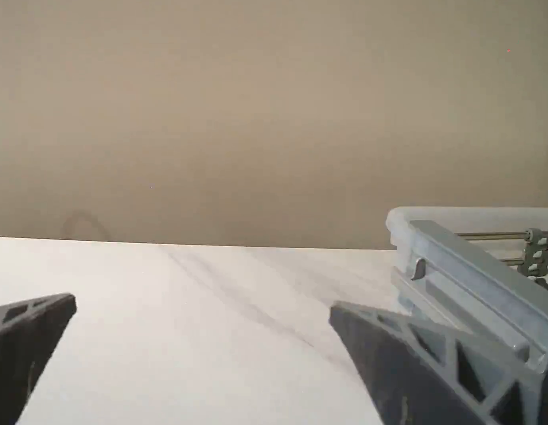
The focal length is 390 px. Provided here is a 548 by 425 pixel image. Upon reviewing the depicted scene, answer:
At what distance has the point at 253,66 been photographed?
3.074ft

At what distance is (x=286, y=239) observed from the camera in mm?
1144

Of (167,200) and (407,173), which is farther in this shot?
(407,173)

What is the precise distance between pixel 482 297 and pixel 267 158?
2.606 feet

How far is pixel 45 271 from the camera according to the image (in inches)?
24.04

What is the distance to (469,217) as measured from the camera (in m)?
0.428

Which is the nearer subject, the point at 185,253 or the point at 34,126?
the point at 185,253

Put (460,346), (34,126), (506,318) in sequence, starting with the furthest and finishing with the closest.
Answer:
(34,126), (506,318), (460,346)

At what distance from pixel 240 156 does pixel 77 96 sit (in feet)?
1.442

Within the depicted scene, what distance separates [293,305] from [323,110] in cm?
57.4

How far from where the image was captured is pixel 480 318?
288 millimetres

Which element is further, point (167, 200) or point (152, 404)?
point (167, 200)

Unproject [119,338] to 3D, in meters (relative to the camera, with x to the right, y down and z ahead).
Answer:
(-0.204, 0.173, 0.497)

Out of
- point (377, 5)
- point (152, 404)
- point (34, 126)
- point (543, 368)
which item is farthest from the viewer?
point (377, 5)

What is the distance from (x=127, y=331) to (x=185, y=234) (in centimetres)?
55.7

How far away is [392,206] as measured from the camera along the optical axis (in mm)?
1197

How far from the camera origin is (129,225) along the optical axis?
100.8cm

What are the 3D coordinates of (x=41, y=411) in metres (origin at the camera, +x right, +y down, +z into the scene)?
(-0.240, 0.216, 0.362)

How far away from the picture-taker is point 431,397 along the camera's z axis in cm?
7.2

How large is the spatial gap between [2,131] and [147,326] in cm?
67.3

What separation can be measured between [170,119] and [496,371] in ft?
3.097

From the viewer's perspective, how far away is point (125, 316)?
543mm

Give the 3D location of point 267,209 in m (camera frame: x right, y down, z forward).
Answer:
(-0.010, -0.008, 1.094)
